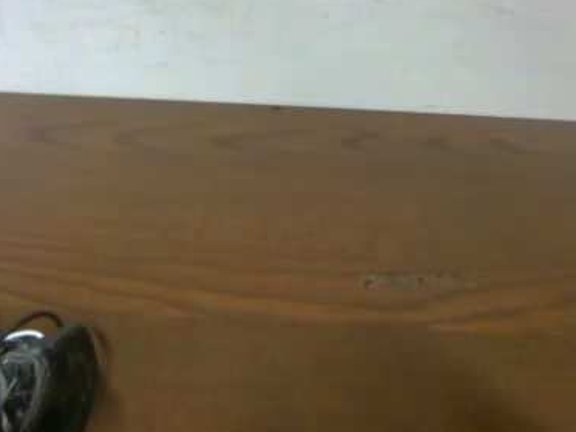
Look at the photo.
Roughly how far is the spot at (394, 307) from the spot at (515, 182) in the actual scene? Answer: 213 millimetres.
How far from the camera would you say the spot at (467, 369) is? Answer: 289 millimetres.
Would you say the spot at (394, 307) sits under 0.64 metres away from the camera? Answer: Yes.
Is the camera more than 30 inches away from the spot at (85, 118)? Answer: No.
